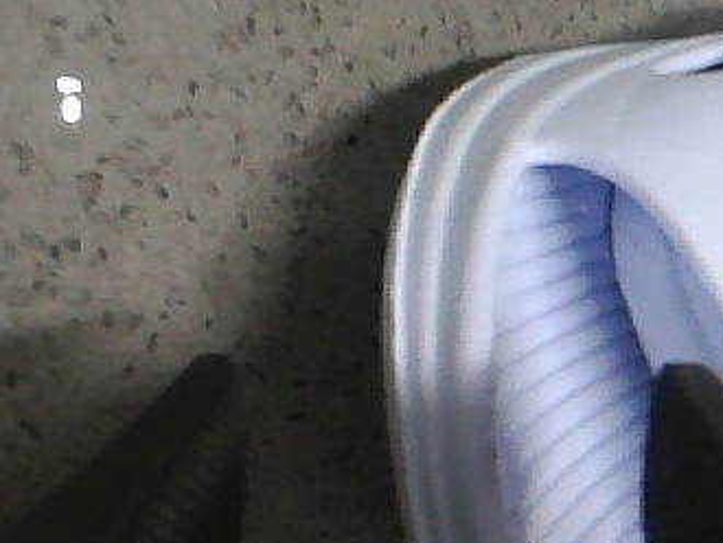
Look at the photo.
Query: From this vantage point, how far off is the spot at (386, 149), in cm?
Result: roughly 17.9 cm
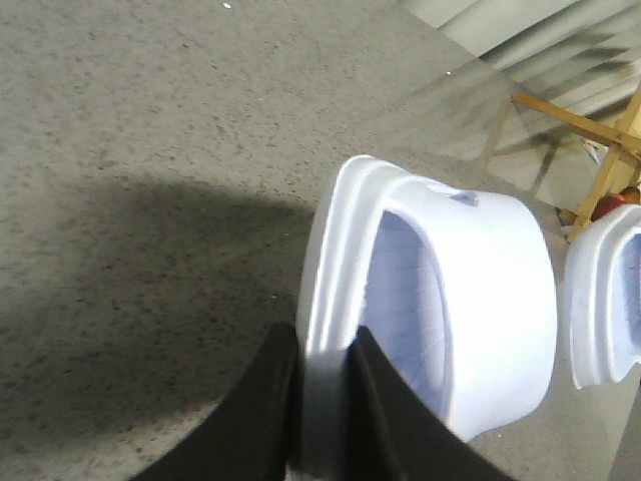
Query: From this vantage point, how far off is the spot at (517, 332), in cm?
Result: roughly 16.8 cm
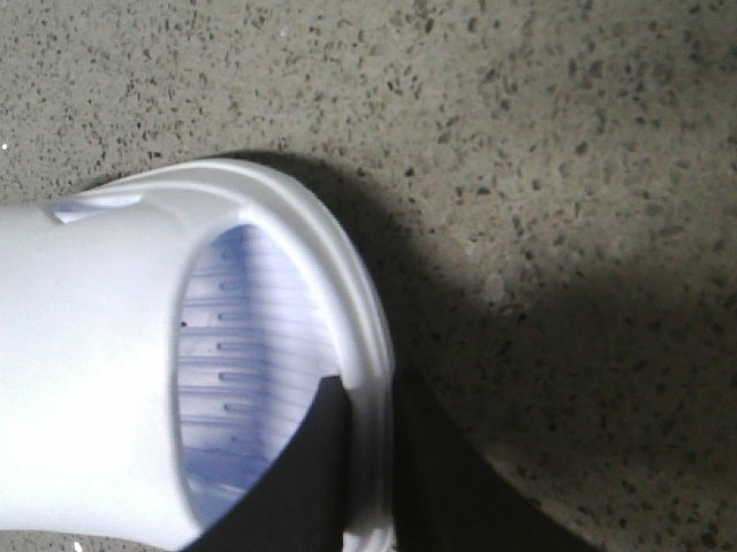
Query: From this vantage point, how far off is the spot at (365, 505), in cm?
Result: roughly 10.1 cm
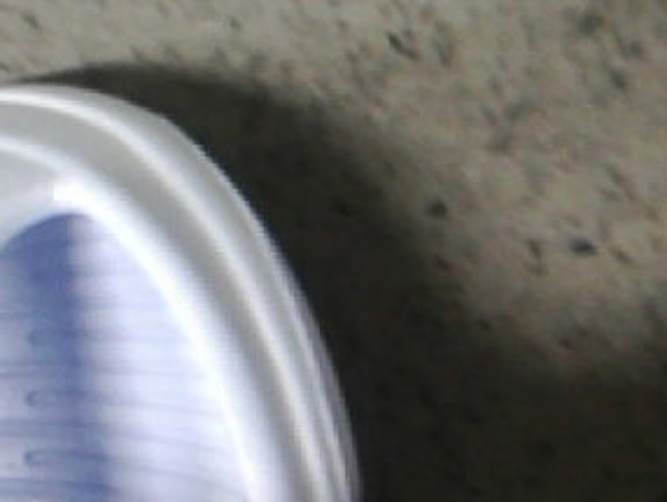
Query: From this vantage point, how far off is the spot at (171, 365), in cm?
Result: roughly 14.5 cm
